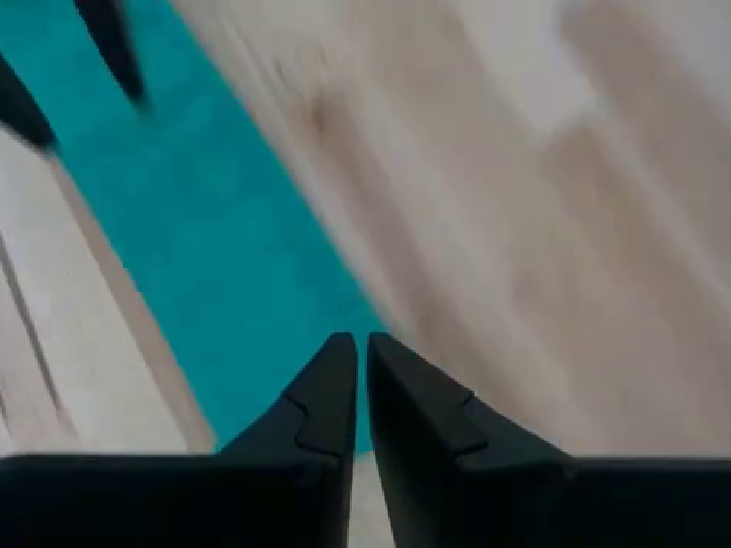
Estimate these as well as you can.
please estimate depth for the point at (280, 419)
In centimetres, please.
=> 6.5 centimetres
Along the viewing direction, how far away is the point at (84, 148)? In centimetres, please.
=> 25.8 centimetres
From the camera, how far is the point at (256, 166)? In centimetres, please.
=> 25.1 centimetres
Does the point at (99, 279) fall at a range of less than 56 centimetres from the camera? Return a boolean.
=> True
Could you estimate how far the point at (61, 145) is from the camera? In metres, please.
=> 0.259 metres
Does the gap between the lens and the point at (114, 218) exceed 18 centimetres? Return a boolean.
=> True
